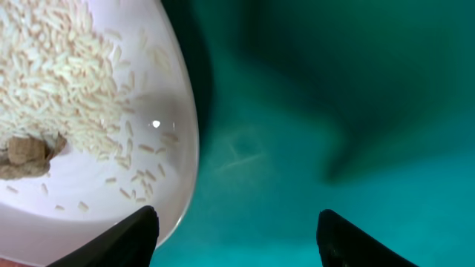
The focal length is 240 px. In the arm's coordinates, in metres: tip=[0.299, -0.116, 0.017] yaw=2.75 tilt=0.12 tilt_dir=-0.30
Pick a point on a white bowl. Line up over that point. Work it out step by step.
White bowl: at (45, 232)
Spot straight below the gripper: (241, 185)
Gap right in the picture ≈ -0.113 m
Gap up in the picture ≈ -0.041 m
Picture right, in the arm's axes = (cos(yaw), sin(yaw)) = (cos(2.75), sin(2.75)) = (-0.924, 0.382)
Picture up, in the arm's axes = (-sin(yaw), cos(yaw)) = (-0.382, -0.924)
Move = gap right × picture right + gap up × picture up = -0.113 × (-0.924, 0.382) + (-0.041) × (-0.382, -0.924) = (0.120, -0.005) m
Target = tip + move = (0.299, -0.116) + (0.120, -0.005) = (0.419, -0.121) m
Distance to move = √(0.120² + (-0.005)²) = 0.120 m
Lined up before the move (within 0.02 m)? 0.120 ≥ 0.02, so no
